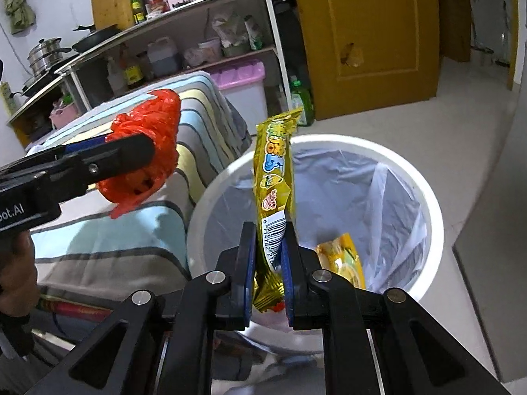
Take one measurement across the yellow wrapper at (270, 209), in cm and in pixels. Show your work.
True span ~ 1.8 cm
Endpoints: (257, 208), (294, 211)
Span in pixels = sqrt((294 - 257)**2 + (211 - 208)**2) = 37 px
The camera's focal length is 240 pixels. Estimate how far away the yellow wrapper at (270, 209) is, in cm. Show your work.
Depth = focal length * true span / span in pixels = 240 * 1.8 / 37 = 11.7 cm
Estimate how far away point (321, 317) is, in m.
0.064
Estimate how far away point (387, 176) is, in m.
0.252
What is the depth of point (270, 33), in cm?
122.3
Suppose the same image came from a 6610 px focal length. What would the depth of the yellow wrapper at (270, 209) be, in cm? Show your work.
Depth = focal length * true span / span in pixels = 6610 * 1.8 / 37 = 321.6 cm
